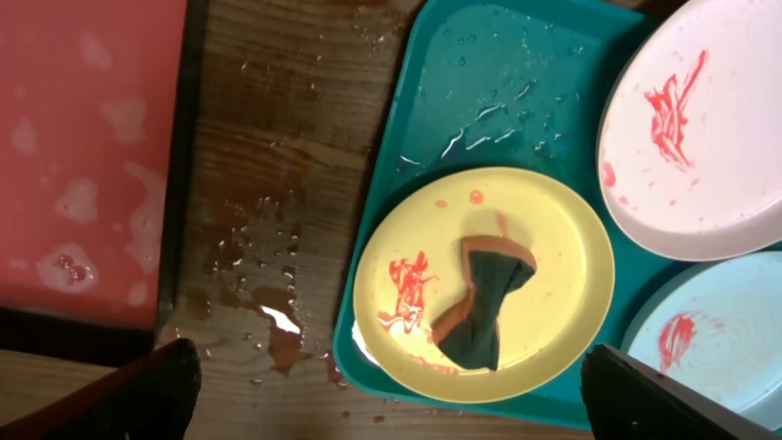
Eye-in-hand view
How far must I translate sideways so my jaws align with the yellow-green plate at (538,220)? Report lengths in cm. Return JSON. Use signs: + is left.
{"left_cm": -10.5}
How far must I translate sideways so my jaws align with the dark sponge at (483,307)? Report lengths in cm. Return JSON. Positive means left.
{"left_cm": -6.3}
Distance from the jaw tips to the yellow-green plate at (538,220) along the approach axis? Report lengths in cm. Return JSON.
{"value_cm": 18.4}
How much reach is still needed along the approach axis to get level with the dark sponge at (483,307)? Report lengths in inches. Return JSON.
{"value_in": 5.8}
